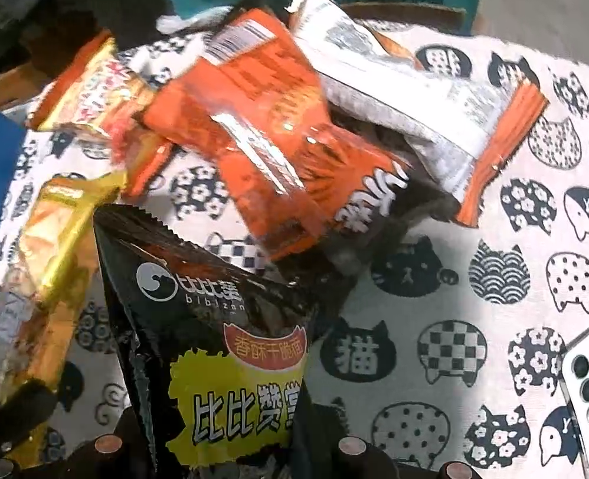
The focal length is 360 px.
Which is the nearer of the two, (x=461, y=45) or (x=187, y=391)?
(x=187, y=391)

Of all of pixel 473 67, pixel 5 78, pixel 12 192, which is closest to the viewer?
pixel 473 67

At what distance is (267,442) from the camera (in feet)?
0.282

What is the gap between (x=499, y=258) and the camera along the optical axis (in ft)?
0.601

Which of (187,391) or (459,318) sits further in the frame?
(459,318)

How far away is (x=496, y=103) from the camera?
0.481 ft

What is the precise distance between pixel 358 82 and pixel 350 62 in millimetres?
11

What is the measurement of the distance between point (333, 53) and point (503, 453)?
0.722 ft

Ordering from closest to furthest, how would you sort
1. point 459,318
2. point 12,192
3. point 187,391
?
point 187,391 < point 459,318 < point 12,192

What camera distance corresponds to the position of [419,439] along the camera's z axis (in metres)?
0.156

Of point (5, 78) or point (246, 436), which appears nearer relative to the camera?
point (246, 436)

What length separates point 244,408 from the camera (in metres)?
0.082

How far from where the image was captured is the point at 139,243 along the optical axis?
3.27 inches

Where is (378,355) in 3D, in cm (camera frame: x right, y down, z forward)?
(4.4, 5.7, 17.6)

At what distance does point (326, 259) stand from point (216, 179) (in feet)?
0.333

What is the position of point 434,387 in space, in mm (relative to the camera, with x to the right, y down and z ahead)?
(74, 72, 166)

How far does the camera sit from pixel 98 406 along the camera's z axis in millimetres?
176

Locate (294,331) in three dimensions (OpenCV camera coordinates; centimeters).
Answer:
(0.0, 2.7, 10.5)

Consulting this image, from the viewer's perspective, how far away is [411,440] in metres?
0.157

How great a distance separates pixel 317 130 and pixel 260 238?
0.180 ft

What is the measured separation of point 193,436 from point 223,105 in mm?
123

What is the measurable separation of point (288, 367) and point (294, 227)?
6.7 cm

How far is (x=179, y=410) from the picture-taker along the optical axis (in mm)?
69
